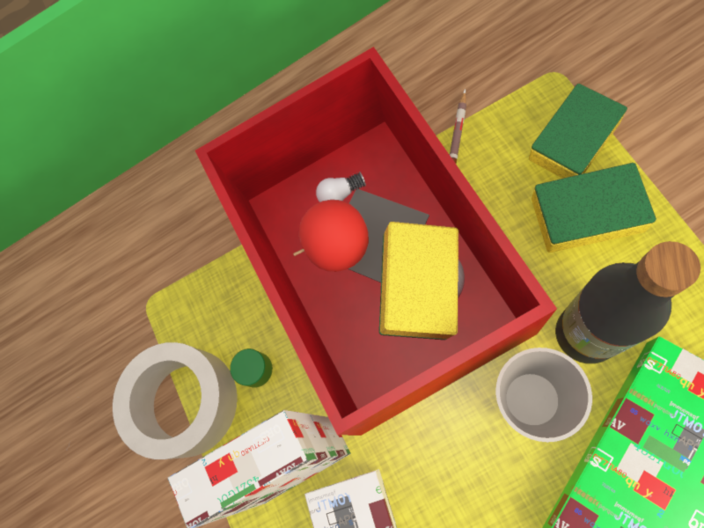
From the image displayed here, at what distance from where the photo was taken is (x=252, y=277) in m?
0.63

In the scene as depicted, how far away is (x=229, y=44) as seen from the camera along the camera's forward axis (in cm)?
82.2

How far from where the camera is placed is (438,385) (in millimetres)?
511

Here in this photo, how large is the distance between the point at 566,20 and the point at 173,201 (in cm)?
50.6

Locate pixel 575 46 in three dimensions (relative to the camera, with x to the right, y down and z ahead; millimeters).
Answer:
(253, -247, 643)

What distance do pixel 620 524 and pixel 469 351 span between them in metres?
0.20

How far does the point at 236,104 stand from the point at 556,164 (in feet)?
1.26

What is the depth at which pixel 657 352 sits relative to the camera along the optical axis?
1.646ft

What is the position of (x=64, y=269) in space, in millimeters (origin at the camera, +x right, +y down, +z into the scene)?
(-343, 7, 677)

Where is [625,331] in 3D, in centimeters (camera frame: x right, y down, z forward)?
(19.5, 4.8, 40.4)

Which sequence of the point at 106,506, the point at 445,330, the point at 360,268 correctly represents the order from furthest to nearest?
the point at 106,506 > the point at 360,268 > the point at 445,330

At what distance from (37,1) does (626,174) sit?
1862 millimetres

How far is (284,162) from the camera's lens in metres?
0.62

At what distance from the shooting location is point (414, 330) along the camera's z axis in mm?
473

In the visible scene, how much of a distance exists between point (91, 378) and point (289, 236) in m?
0.27

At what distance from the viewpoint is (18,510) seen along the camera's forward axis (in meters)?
0.60

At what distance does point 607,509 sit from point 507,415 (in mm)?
116

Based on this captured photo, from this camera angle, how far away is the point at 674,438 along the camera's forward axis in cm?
48.0

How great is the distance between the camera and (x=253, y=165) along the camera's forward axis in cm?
60.0

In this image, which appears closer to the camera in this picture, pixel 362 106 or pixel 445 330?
pixel 445 330

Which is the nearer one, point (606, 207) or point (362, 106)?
point (606, 207)

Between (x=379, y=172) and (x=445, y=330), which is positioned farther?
(x=379, y=172)

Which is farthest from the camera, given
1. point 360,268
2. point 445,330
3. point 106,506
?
point 106,506
